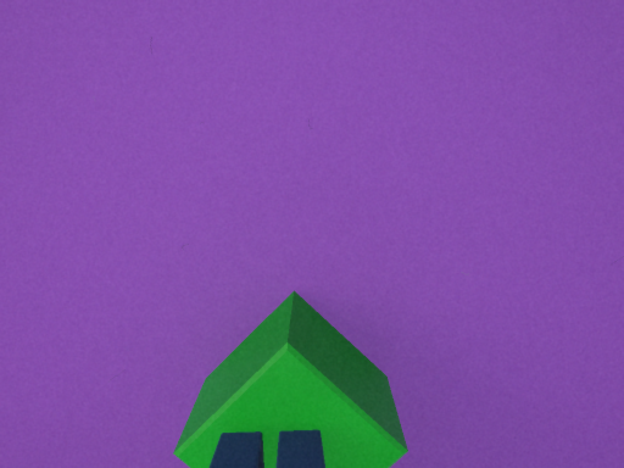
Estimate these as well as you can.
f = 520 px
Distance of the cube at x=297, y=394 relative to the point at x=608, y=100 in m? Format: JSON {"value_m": 0.113}
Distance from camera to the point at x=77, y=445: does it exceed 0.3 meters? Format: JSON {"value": false}
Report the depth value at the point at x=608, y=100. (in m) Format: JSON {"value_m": 0.140}
